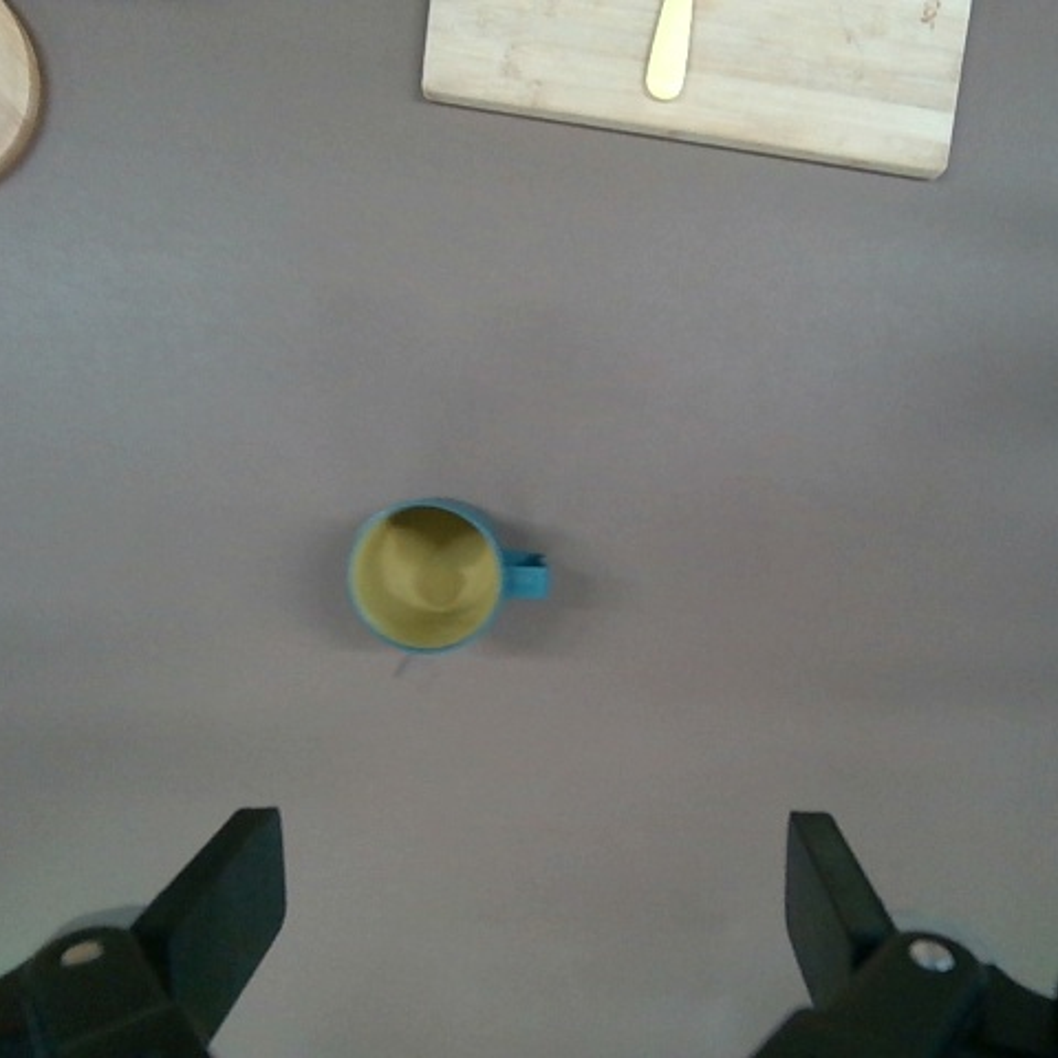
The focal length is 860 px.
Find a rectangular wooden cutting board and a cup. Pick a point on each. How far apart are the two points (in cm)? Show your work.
Rectangular wooden cutting board: pixel (843, 82), depth ~ 52.6 cm
Cup: pixel (433, 578), depth ~ 50.6 cm
Offset across the image ~ 39.5 cm
Depth offset = 52.6 - 50.6 = 2.0 cm
Total distance = sqrt(offset across the image**2 + depth offset**2) = sqrt(39.5**2 + 2.0**2) = 39.6 cm
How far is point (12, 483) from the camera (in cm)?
52.4
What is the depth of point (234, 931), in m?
0.130
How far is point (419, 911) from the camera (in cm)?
56.9
